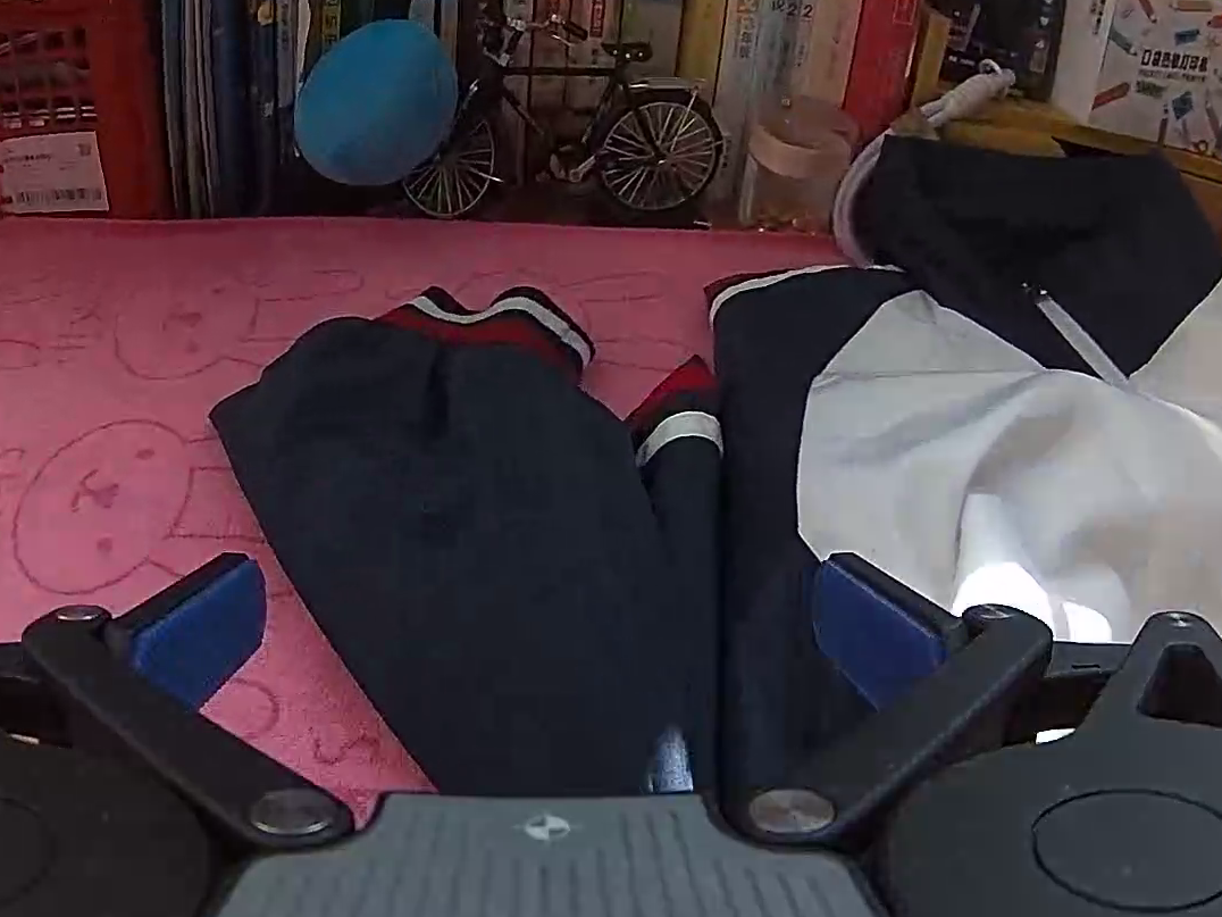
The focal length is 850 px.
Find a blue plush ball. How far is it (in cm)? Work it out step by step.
Position in the image: (375, 106)
Edges: (314, 168), (440, 43)
Span in the image = √((440 − 314)² + (168 − 43)²) = 177 px
True span ≈ 7.5 cm
Distance = focal length × true span ÷ span in the image = 850 × 7.5 ÷ 177 = 36.0 cm
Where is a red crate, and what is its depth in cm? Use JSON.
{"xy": [72, 59], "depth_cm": 32.7}
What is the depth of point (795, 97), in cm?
40.9
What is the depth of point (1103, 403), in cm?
22.7
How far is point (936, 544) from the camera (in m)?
0.188
